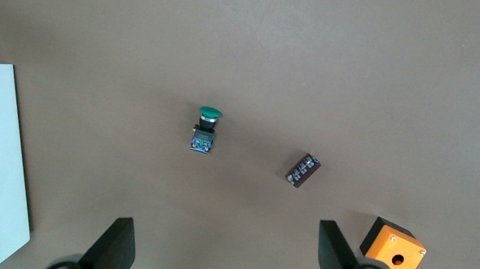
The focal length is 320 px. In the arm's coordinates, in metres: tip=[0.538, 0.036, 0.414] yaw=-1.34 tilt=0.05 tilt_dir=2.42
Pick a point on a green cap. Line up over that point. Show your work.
Green cap: at (209, 112)
Spot straight below the gripper: (251, 113)
Gap right in the picture ≈ -0.072 m
Gap up in the picture ≈ 0.006 m
Picture right, in the arm's axes = (cos(yaw), sin(yaw)) = (cos(-1.34), sin(-1.34)) = (0.229, -0.973)
Picture up, in the arm's axes = (-sin(yaw), cos(yaw)) = (0.973, 0.229)
Move = gap right × picture right + gap up × picture up = -0.072 × (0.229, -0.973) + 0.006 × (0.973, 0.229) = (-0.011, 0.071) m
Goal = tip + move = (0.538, 0.036) + (-0.011, 0.071) = (0.527, 0.107) m
Distance to move = √((-0.011)² + 0.071²) = 0.072 m
Already lined up (within 0.02 m)? 0.072 ≥ 0.02, so no
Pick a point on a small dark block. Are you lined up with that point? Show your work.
Small dark block: at (309, 164)
Spot straight below the gripper: (251, 113)
Gap right in the picture ≈ 0.102 m
Gap up in the picture ≈ -0.090 m
Picture right, in the arm's axes = (cos(yaw), sin(yaw)) = (cos(-1.34), sin(-1.34)) = (0.229, -0.973)
Picture up, in the arm's axes = (-sin(yaw), cos(yaw)) = (0.973, 0.229)
Move = gap right × picture right + gap up × picture up = 0.102 × (0.229, -0.973) + (-0.090) × (0.973, 0.229) = (-0.064, -0.120) m
Goal = tip + move = (0.538, 0.036) + (-0.064, -0.120) = (0.474, -0.084) m
Distance to move = √((-0.064)² + (-0.120)²) = 0.136 m
Lined up (within 0.02 m)? 0.136 ≥ 0.02, so no
